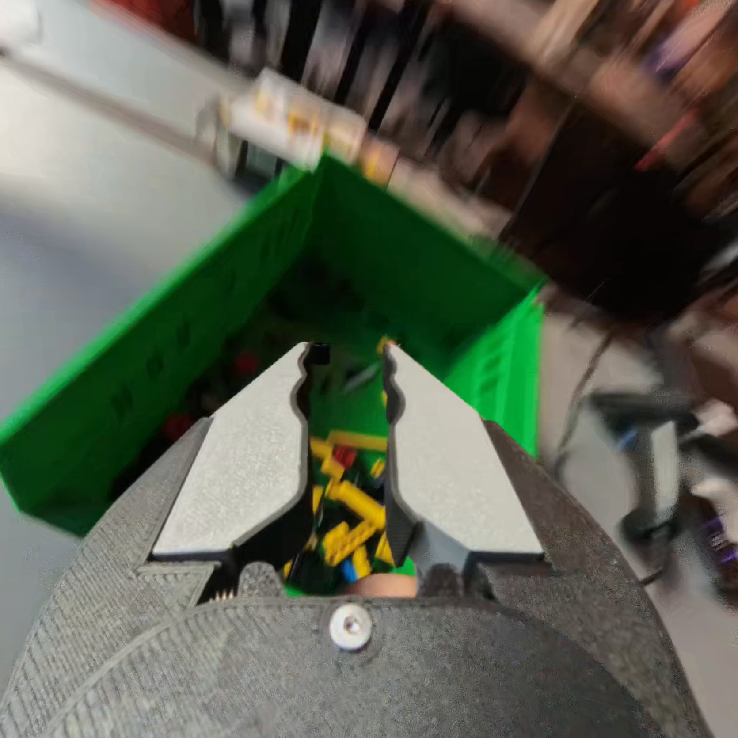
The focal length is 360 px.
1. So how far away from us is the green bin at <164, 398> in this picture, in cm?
20.5 cm.
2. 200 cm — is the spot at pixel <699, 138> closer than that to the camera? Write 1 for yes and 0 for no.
0
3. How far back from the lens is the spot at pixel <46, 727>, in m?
0.039 m.
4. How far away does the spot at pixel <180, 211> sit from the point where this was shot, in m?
0.315 m.
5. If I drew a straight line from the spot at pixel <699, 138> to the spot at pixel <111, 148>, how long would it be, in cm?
405.2 cm.
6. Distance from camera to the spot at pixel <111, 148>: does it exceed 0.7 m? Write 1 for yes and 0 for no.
0
